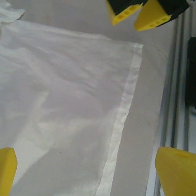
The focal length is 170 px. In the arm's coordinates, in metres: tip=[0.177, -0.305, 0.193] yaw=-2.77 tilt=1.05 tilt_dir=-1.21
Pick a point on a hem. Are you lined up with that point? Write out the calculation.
Hem: pixel (123, 115)
Where the gripper would land if it went straight down: (83, 188)
Offset right in the picture: about 0.071 m
Offset up in the picture: about 0.114 m
Picture right, in the arm's axes = (cos(yaw), sin(yaw)) = (cos(-2.77), sin(-2.77)) = (-0.932, -0.363)
Picture up, in the arm's axes = (-sin(yaw), cos(yaw)) = (0.363, -0.932)
Move = offset right * picture right + offset up * picture up = 0.071 * (-0.932, -0.363) + 0.114 * (0.363, -0.932) = (-0.025, -0.132) m
New position = tip + move = (0.177, -0.305) + (-0.025, -0.132) = (0.152, -0.437) m
Distance to move = sqrt((-0.025)^2 + (-0.132)^2) = 0.134 m
Lined up (within 0.02 m)? 0.134 >= 0.02, so no
